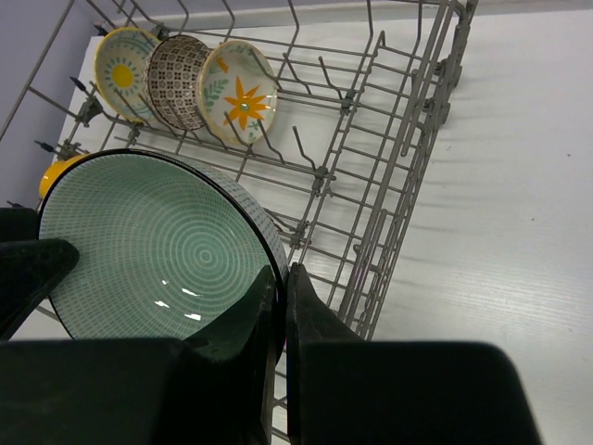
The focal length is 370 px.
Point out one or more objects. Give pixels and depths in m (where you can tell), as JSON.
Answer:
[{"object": "teal bowl", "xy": [157, 250], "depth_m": 0.185}, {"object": "dish rack", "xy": [434, 109]}]

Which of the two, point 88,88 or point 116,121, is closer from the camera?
point 116,121

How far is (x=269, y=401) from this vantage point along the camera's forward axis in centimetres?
8.5

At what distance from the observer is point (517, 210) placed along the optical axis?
1.357 feet

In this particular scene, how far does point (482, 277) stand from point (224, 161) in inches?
13.91

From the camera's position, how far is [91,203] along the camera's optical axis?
0.513ft

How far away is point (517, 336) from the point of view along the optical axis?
386 mm

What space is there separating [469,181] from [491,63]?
0.527 feet

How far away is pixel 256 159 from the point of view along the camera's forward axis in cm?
48.2

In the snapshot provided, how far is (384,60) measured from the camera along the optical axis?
48.6 cm

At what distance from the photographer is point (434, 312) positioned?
41.2 centimetres

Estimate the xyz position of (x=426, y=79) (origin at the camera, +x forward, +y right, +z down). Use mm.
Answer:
(242, 85, -97)

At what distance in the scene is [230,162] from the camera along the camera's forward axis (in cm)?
50.1

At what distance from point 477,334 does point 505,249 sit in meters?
0.10

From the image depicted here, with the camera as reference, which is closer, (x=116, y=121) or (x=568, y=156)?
(x=568, y=156)

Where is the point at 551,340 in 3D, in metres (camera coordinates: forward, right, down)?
(0.376, 0.264, 0.120)

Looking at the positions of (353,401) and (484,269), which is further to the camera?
(484,269)
